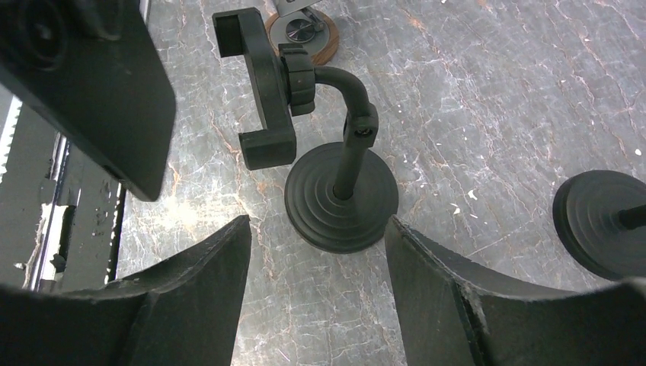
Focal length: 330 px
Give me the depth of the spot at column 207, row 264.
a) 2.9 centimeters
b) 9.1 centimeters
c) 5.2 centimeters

b

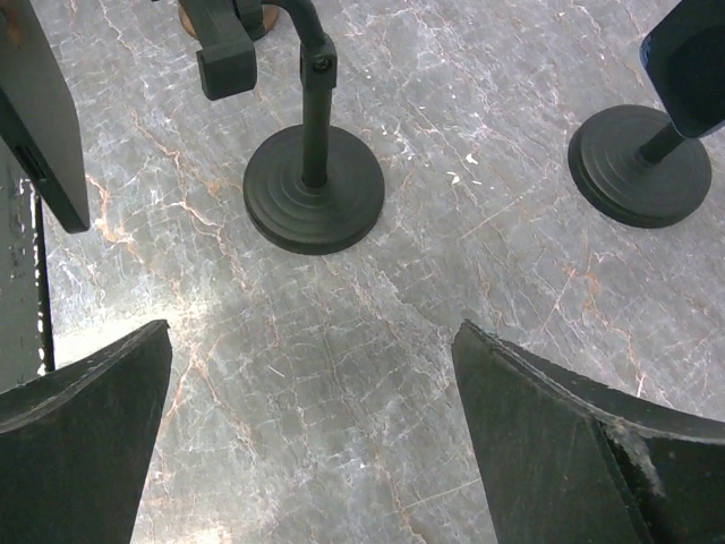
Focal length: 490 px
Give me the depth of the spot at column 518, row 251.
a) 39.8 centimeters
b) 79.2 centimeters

a

